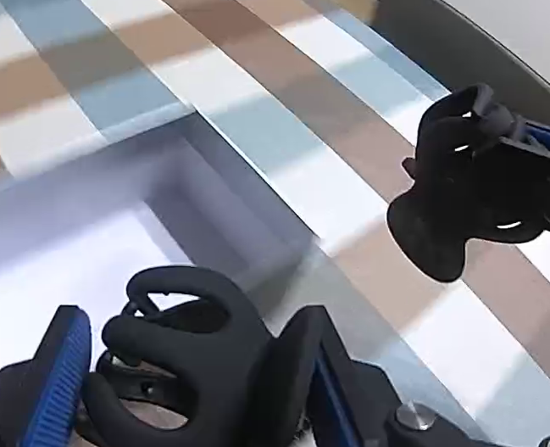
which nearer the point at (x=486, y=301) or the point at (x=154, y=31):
The point at (x=486, y=301).
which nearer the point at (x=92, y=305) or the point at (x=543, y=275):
The point at (x=92, y=305).
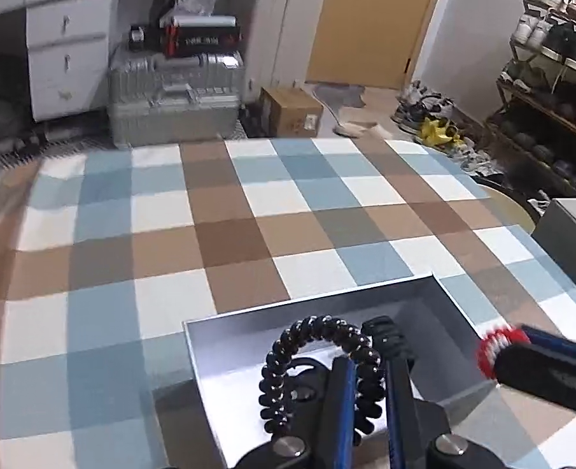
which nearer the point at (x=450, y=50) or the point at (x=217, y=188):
The point at (x=217, y=188).
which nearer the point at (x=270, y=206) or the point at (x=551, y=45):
The point at (x=270, y=206).
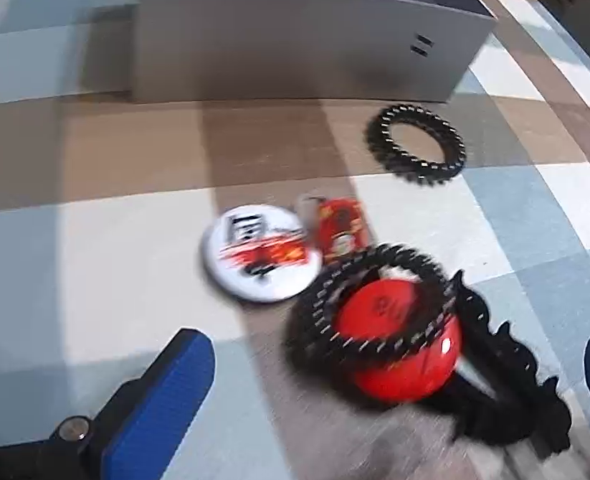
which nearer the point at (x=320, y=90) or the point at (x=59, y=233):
The point at (x=59, y=233).
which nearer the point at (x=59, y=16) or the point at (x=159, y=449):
The point at (x=159, y=449).
